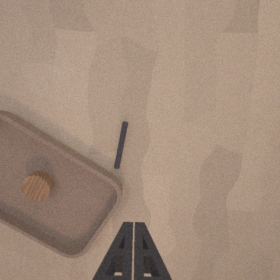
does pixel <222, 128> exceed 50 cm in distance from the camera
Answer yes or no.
no
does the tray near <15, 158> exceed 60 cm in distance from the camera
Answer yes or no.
no
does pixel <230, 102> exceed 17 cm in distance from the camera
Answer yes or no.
yes
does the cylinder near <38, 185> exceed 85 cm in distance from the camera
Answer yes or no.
no
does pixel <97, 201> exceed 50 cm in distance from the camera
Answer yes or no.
no
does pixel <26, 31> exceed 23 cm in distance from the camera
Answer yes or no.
yes
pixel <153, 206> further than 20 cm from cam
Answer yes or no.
yes
